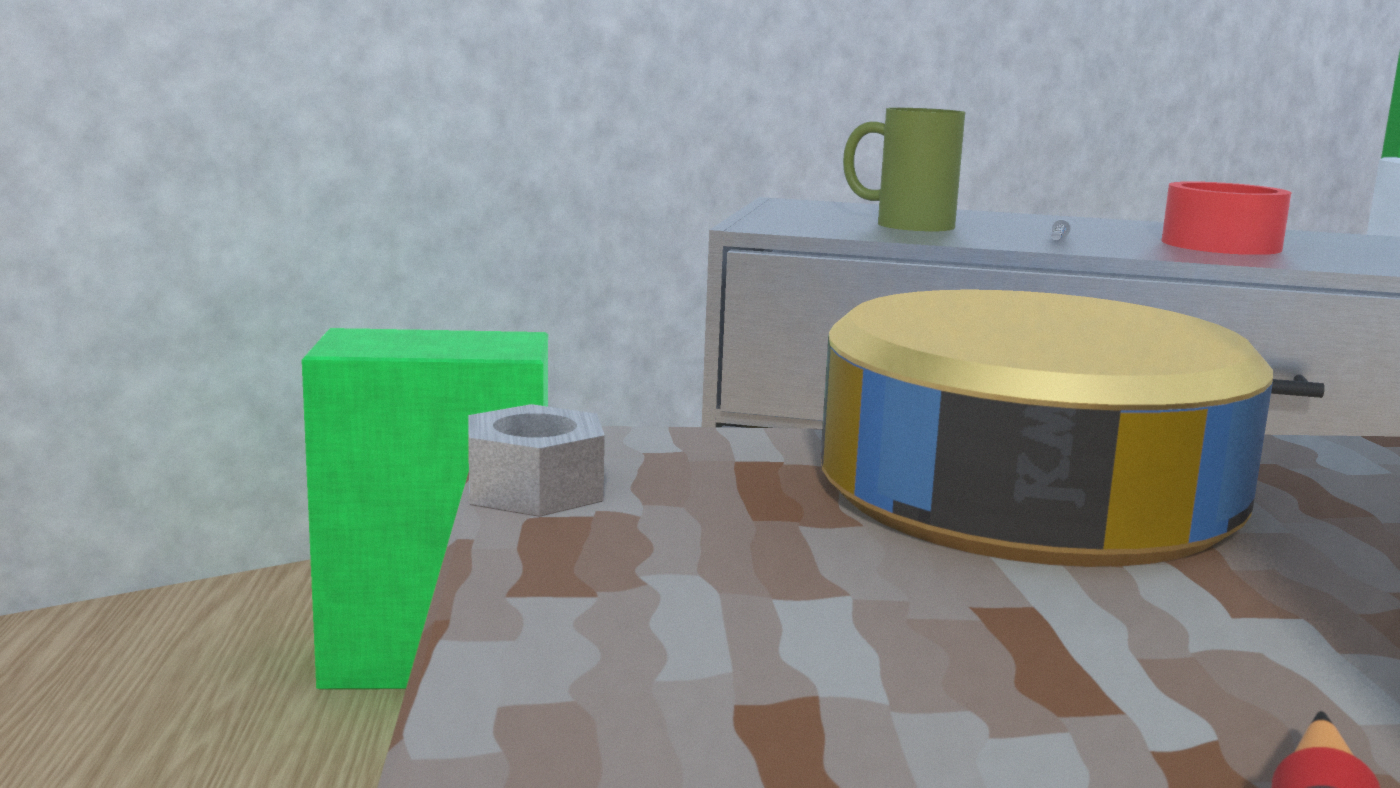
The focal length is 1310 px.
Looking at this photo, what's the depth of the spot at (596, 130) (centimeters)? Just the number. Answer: 243.3
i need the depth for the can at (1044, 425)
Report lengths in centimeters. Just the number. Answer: 22.2
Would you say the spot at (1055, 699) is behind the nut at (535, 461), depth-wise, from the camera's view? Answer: No.
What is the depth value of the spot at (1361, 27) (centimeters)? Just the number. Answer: 365.2
